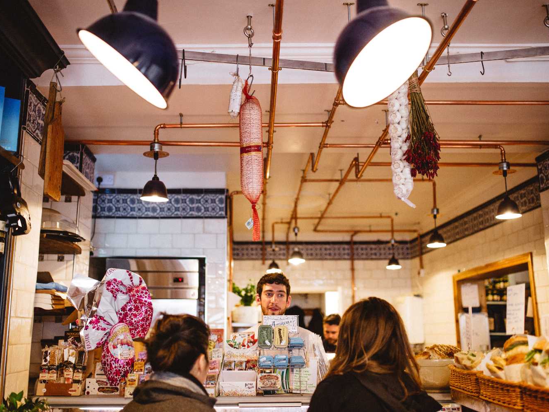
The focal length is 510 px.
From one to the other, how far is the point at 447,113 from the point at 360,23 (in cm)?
321

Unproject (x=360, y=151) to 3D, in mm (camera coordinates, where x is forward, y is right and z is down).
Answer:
(6181, 1046, -660)

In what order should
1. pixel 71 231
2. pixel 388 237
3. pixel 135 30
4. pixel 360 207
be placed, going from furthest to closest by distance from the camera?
pixel 388 237 > pixel 360 207 > pixel 71 231 > pixel 135 30

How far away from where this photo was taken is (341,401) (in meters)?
2.16

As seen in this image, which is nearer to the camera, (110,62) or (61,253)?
(110,62)

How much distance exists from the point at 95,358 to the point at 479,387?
8.26 feet

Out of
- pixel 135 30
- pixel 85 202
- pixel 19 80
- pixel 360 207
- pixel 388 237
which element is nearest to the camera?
pixel 135 30

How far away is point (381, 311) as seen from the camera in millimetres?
2337

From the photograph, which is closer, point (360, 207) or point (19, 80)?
point (19, 80)

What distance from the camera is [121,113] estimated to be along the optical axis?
4897 millimetres

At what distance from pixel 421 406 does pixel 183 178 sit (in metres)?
5.78

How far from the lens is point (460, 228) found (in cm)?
910

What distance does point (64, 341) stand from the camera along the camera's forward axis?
361cm

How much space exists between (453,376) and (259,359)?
4.01ft

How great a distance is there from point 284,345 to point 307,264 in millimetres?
8574

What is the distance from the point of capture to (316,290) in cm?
1174

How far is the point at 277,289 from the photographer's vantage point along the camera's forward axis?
4.35 meters

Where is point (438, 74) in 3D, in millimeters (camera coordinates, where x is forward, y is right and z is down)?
(4252, 1363, -1094)

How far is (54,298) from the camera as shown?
4.46 metres

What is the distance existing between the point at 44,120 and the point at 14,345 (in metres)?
1.65

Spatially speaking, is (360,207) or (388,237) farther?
(388,237)

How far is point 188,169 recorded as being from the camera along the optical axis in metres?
7.36

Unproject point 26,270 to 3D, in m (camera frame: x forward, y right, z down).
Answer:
(3.77, -1.83, 0.47)
